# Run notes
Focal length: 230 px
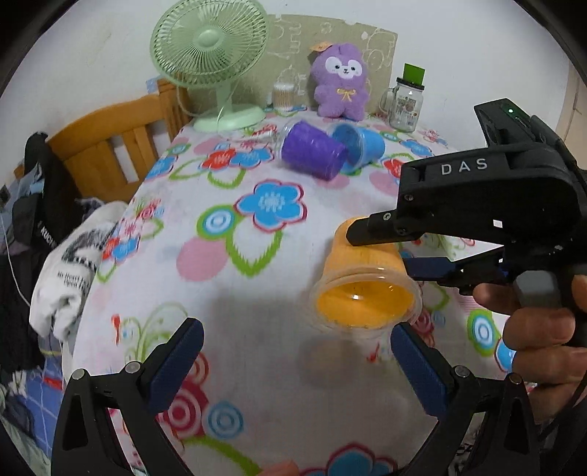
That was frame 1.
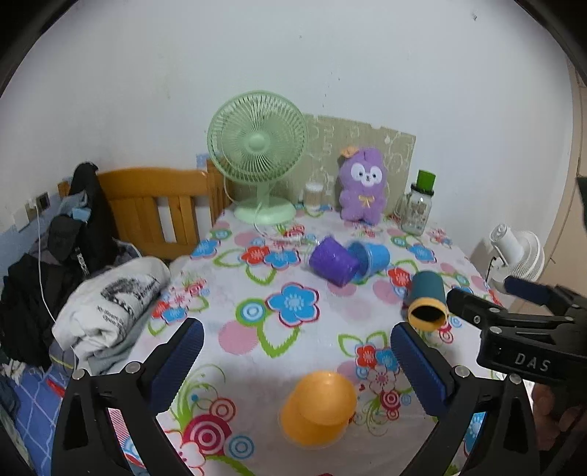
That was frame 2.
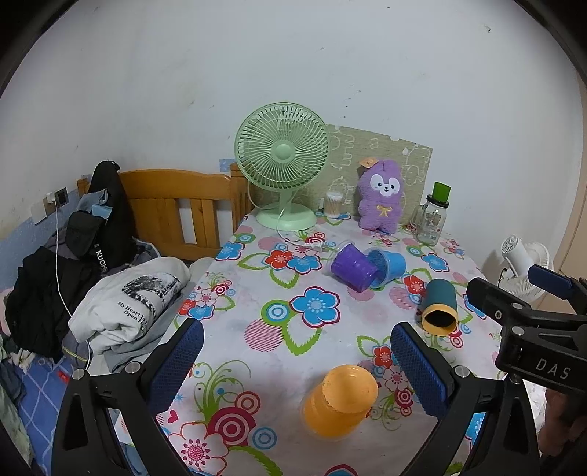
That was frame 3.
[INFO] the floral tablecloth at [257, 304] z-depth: 36.2 centimeters
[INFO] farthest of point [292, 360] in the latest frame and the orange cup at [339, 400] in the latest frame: Point [292, 360] in the latest frame
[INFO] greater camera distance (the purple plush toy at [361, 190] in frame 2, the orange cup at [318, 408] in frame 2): The purple plush toy
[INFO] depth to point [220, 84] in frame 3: 52.7 centimeters
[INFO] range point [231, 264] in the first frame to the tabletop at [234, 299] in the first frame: 3.8 centimeters
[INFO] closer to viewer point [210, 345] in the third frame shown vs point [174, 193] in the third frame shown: Point [210, 345] in the third frame shown
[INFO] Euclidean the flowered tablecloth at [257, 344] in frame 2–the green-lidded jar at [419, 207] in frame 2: 53.6 centimeters
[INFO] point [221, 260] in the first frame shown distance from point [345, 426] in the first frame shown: 18.0 centimeters
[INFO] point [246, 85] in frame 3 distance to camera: 53.0 centimeters
